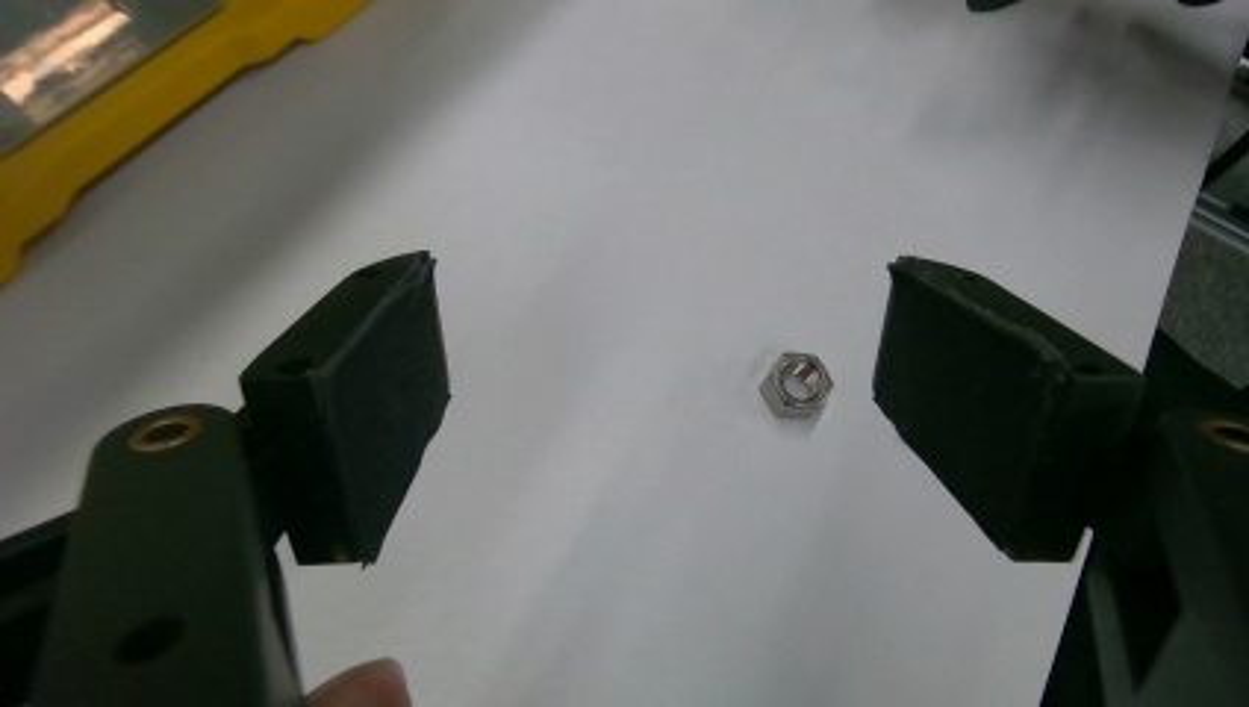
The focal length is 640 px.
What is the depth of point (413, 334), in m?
0.10
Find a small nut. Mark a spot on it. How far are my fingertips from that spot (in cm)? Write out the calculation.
Where the fingertips would meet: at (652, 325), depth ≈ 10.8 cm
Small nut: at (796, 390), depth ≈ 23.0 cm
Forward = object depth − fingertip depth = 23.0 − 10.8 = 12.2 cm
Right of the fingertips ≈ 5.7 cm
Down from the fingertips ≈ 1.8 cm
Distance = √(forward² + right² + down²) = √(12.2² + 5.7² + 1.8²) = 13.6 cm
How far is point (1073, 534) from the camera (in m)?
0.08
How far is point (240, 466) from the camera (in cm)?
6.8
